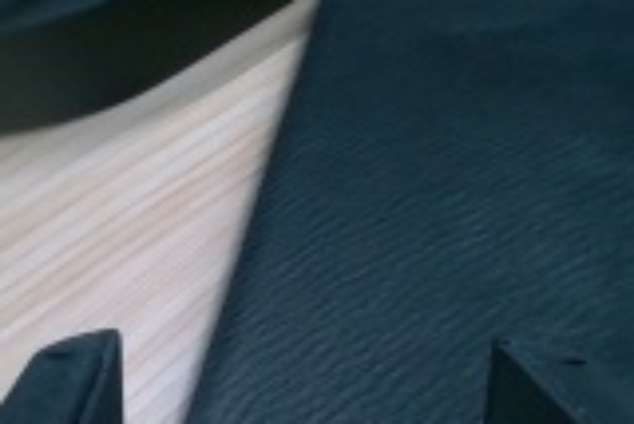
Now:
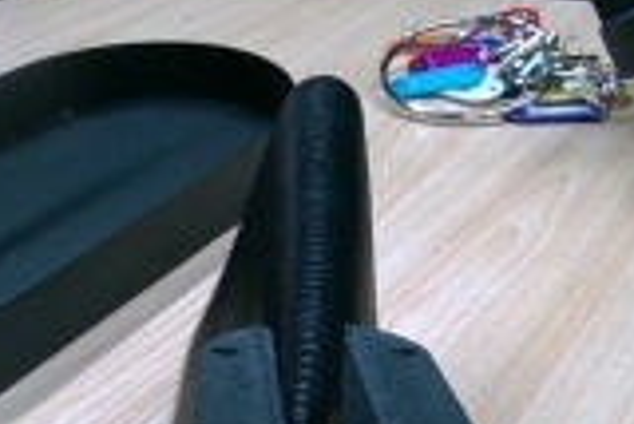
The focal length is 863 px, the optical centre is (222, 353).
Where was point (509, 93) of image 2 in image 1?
out of view
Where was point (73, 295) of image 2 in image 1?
out of view
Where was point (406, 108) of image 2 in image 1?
out of view
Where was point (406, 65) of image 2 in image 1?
out of view
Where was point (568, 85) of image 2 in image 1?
out of view
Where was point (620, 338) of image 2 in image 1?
out of view
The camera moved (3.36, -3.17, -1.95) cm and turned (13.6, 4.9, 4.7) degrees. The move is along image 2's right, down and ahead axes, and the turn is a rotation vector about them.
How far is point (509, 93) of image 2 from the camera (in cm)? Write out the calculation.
In image 1: out of view, so can't triangulate
Depth ≈ 41.0 cm
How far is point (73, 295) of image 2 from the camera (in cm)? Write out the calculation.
In image 1: out of view, so can't triangulate
Depth ≈ 28.5 cm
